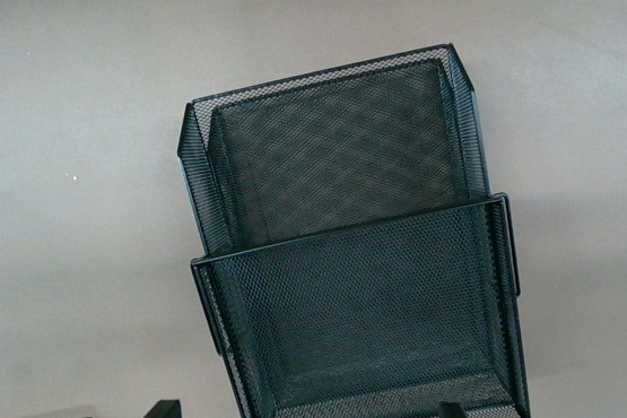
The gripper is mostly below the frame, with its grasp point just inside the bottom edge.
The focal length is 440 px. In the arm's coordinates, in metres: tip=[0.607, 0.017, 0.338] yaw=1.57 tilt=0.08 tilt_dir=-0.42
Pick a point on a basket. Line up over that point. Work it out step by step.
Basket: at (358, 263)
Going straight down, the gripper lands at: (339, 250)
Offset right in the image ≈ 0.022 m
Offset up in the image ≈ -0.014 m
Image right, in the arm's axes = (cos(yaw), sin(yaw)) = (cos(1.57), sin(1.57)) = (0.001, 1.000)
Image up, in the arm's axes = (-sin(yaw), cos(yaw)) = (-1.000, 0.001)
Move = offset right · image right + offset up · image up = 0.022 · (0.001, 1.000) + (-0.014) · (-1.000, 0.001) = (0.014, 0.022) m
New position = tip + move = (0.607, 0.017) + (0.014, 0.022) = (0.621, 0.039) m
Distance to move = √(0.014² + 0.022²) = 0.026 m
Lined up already (within 0.02 m)? 0.026 ≥ 0.02, so no
